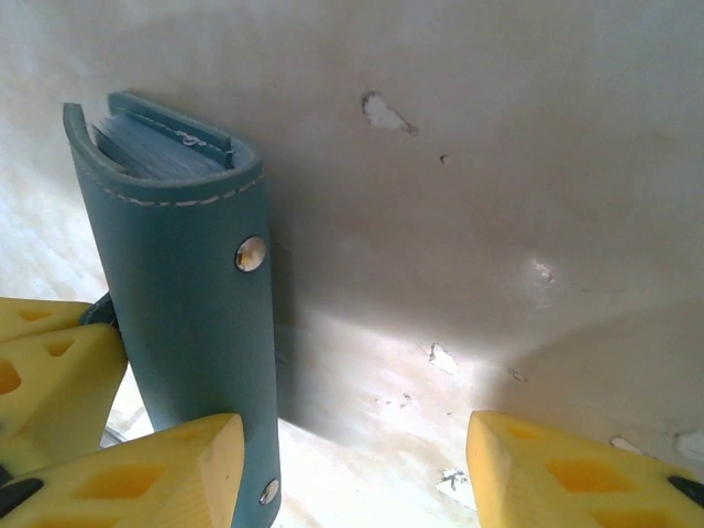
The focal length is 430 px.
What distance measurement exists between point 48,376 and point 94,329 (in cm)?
1.7

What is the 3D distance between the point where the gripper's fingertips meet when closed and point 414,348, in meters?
0.023

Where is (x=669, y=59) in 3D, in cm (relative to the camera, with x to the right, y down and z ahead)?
(4.1, -2.7, 5.5)

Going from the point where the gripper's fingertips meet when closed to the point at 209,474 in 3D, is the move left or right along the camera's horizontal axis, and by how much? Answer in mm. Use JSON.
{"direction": "left", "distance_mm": 25}

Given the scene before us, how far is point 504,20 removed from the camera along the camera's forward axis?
6.3cm

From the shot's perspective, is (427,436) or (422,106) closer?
(422,106)

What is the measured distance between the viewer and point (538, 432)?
7.8 cm

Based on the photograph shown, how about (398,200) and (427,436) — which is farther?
(427,436)

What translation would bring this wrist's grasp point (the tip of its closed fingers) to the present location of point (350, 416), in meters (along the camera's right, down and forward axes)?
(-0.001, 0.008, 0.032)

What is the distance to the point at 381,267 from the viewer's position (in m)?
0.095

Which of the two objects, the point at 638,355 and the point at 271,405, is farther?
the point at 271,405

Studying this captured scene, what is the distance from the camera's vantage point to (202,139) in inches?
3.59

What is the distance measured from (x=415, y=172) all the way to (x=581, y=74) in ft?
0.100

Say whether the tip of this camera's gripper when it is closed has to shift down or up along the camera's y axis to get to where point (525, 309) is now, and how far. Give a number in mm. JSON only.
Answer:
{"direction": "up", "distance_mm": 28}

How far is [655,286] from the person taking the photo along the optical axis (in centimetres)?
6.8

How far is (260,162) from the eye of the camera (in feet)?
0.248

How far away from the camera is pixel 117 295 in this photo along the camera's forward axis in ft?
0.266

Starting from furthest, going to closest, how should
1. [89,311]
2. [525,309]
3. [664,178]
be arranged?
[89,311] → [525,309] → [664,178]

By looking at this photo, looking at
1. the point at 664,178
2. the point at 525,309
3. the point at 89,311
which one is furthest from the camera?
the point at 89,311

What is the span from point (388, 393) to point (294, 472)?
71 millimetres

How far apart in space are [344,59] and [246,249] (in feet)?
0.127

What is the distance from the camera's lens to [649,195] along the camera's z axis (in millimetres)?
63

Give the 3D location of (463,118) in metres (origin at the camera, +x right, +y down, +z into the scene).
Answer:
(0.019, -0.025, 0.072)

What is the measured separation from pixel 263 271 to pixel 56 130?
0.110 meters

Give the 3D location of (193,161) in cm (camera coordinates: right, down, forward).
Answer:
(-3.1, -2.1, 8.4)

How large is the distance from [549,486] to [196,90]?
0.105 meters

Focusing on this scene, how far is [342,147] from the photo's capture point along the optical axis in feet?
0.285
